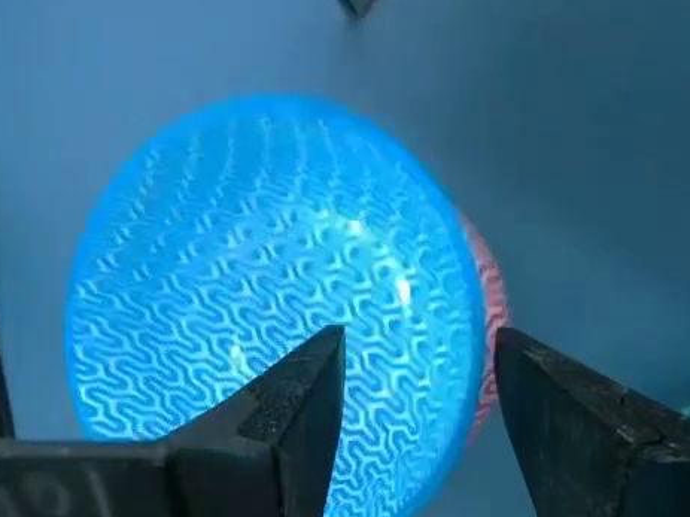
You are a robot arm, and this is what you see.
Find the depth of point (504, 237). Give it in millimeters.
roughly 210 millimeters
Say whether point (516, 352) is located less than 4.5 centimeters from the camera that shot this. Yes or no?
no
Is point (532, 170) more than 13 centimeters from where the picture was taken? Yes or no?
yes
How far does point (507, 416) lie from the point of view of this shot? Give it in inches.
roughly 3.7 inches
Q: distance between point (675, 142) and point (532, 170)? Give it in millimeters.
roughly 56 millimeters
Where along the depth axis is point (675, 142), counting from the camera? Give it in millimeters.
roughly 186 millimeters
